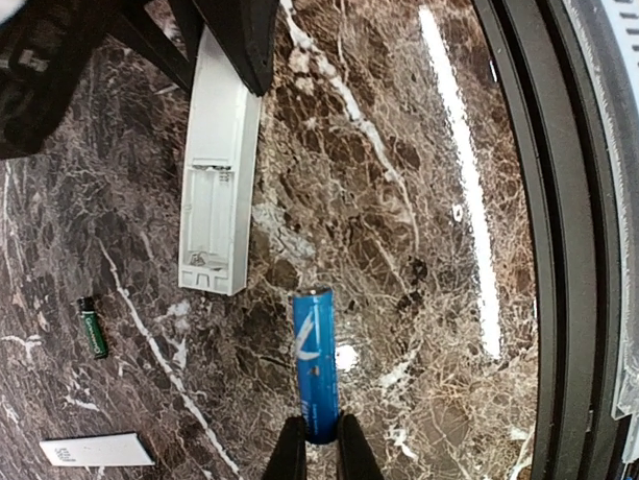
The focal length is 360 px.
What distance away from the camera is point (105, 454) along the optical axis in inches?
8.48

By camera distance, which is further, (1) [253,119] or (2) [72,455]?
(2) [72,455]

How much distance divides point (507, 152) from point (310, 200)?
10.2 centimetres

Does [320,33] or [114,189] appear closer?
[320,33]

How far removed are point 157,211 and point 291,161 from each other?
0.08m

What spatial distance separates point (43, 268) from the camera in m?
0.21

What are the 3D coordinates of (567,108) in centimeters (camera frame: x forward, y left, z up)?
(14.8, -13.1, 6.9)

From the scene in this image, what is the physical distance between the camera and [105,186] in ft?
0.62

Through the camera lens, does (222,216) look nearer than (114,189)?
Yes

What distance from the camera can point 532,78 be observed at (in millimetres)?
150

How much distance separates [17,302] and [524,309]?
358 millimetres

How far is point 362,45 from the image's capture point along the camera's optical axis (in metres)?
0.16

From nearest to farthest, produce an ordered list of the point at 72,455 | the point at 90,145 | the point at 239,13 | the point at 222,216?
the point at 239,13 → the point at 222,216 → the point at 90,145 → the point at 72,455

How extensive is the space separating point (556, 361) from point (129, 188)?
0.873 ft

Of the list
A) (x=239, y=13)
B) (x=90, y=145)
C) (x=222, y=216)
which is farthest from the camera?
(x=90, y=145)

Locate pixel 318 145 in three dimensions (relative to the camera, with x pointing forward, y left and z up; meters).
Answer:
(0.170, 0.000, 0.046)

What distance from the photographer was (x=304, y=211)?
0.17m

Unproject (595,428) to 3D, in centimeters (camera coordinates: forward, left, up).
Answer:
(16.3, -18.2, -12.3)

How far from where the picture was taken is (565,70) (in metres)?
0.14

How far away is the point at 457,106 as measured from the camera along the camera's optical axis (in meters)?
0.16

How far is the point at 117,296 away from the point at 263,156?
0.417 ft

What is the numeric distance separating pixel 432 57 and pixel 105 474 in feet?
1.27

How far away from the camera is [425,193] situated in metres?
0.17
